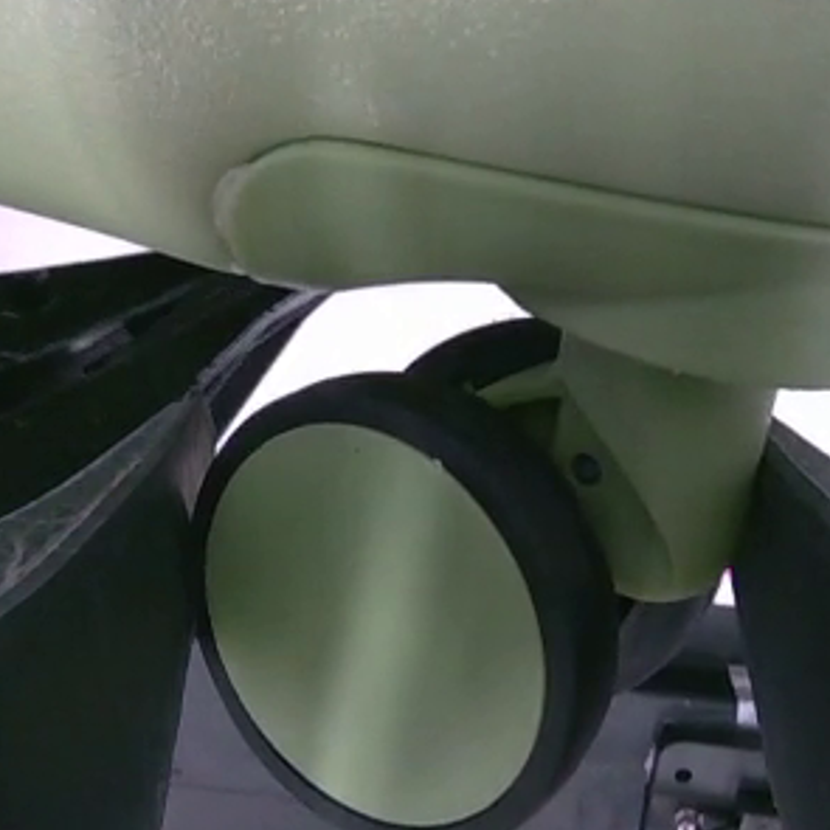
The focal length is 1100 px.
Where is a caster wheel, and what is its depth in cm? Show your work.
Location: (409, 623)
Endpoints: (296, 395), (513, 828)
Apparent size = √((513 - 296)² + (828 - 395)²) = 484 px
Real size ≈ 5.0 cm
Depth = focal length × real size / apparent size = 1100 × 5.0 / 484 = 11.4 cm
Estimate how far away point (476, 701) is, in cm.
10.9
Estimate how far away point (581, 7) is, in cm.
6.8
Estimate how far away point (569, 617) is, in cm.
10.6
